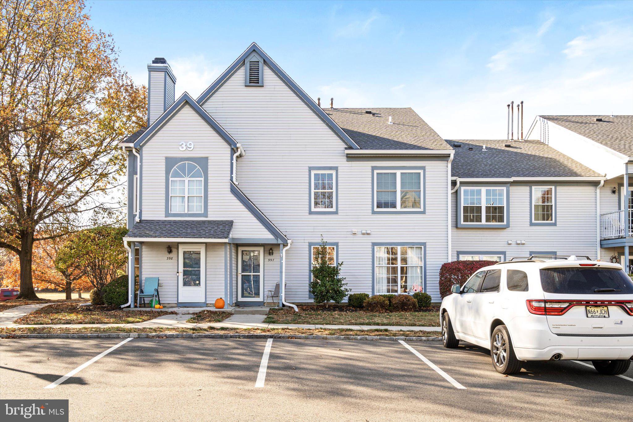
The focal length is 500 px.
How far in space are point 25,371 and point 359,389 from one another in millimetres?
5450

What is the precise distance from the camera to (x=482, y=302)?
28.5 feet

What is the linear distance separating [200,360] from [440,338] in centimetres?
562

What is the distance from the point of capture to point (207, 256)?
1784cm

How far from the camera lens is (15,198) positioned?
75.6 ft

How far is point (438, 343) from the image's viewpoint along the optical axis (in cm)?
1120

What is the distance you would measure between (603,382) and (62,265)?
1866 cm

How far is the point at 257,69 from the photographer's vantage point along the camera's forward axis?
20000 millimetres

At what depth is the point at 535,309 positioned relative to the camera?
727 cm

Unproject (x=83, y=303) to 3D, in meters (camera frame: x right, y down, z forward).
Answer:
(-9.98, 3.96, 21.25)

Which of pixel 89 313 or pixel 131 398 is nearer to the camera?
pixel 131 398

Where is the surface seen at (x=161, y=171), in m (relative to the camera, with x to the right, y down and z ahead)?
(-5.66, -1.44, 18.08)

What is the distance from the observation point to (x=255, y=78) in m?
20.0

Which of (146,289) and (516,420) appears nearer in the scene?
(516,420)

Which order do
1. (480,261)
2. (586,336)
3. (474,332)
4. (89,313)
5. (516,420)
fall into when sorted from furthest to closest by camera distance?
1. (480,261)
2. (89,313)
3. (474,332)
4. (586,336)
5. (516,420)

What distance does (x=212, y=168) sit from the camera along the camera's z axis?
59.1ft

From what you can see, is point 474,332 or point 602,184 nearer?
point 474,332

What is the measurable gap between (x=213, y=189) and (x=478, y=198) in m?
10.8

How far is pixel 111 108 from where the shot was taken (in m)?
27.2

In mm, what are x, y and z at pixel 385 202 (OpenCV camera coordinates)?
(2772, -335, 19906)

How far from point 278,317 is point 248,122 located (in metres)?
8.48

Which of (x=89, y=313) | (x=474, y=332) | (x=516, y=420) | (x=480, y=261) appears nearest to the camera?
(x=516, y=420)

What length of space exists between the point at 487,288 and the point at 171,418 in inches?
225
